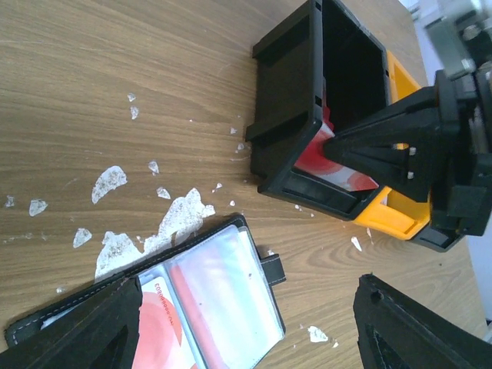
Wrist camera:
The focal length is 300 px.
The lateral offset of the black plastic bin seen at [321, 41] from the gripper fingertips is 6 centimeters right.
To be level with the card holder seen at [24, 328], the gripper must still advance 3 centimeters.
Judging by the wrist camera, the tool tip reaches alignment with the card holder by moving down.
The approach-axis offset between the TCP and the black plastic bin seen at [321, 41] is 18 centimeters.
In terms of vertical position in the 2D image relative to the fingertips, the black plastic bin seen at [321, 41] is further up.
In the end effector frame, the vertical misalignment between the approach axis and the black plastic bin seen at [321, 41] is 7 centimeters up.
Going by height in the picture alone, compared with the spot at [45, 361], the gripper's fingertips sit higher.
